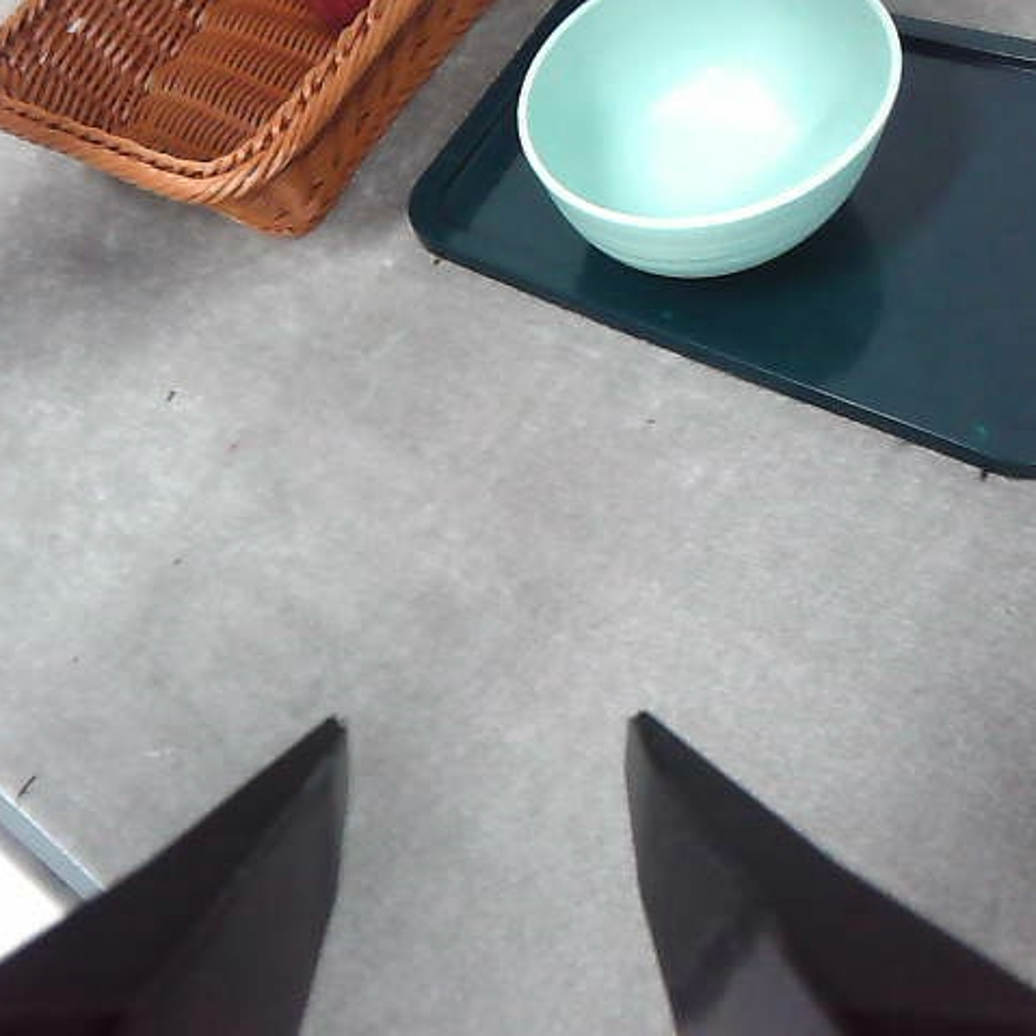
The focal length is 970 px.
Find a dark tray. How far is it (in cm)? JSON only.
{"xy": [967, 312], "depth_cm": 31.6}
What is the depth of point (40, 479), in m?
0.402
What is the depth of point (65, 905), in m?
0.321
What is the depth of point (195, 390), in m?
0.400
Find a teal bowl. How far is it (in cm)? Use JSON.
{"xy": [697, 133], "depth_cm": 37.1}
